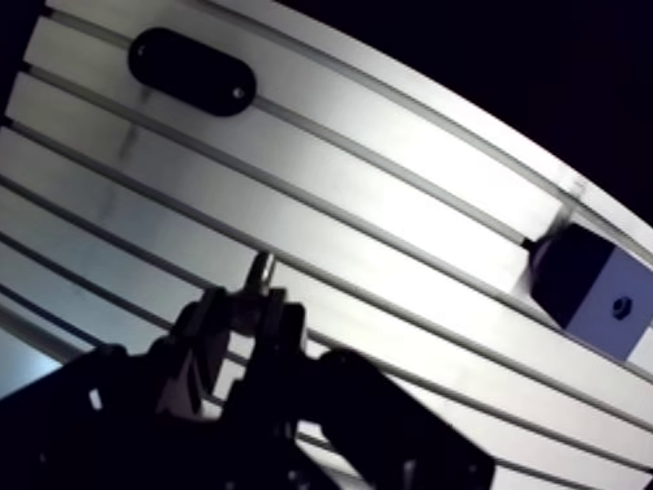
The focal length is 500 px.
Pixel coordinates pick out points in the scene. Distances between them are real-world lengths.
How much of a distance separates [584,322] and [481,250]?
0.102 metres

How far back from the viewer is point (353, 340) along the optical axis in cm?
41.0

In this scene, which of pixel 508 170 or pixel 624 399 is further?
pixel 624 399

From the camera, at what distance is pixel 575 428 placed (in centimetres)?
44.2

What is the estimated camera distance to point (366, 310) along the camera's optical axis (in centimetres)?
40.3

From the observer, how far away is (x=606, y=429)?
44.6 cm

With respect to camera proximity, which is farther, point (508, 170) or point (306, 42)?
point (508, 170)

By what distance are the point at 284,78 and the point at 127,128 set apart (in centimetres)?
12.8

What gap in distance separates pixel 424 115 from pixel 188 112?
0.588ft

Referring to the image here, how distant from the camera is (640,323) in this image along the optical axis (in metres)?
0.333

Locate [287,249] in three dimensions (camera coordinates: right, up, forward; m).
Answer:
(-0.030, -0.004, 0.387)

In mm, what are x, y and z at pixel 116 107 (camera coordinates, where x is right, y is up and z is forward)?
(-167, 110, 363)

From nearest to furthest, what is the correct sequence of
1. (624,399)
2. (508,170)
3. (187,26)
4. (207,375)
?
1. (207,375)
2. (187,26)
3. (508,170)
4. (624,399)

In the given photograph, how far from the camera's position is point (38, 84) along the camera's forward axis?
0.348m

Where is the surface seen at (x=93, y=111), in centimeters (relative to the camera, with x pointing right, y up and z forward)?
(-18.5, 10.7, 35.6)

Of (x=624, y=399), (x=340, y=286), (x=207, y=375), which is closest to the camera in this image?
(x=207, y=375)

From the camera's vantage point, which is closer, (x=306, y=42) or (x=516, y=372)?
(x=306, y=42)

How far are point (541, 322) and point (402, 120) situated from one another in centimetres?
21.6

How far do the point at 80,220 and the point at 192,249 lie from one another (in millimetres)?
104

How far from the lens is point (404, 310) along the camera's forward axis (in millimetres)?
410

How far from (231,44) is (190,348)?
27.6 cm

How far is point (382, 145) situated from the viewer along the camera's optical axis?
367mm

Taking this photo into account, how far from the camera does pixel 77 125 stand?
35.8cm
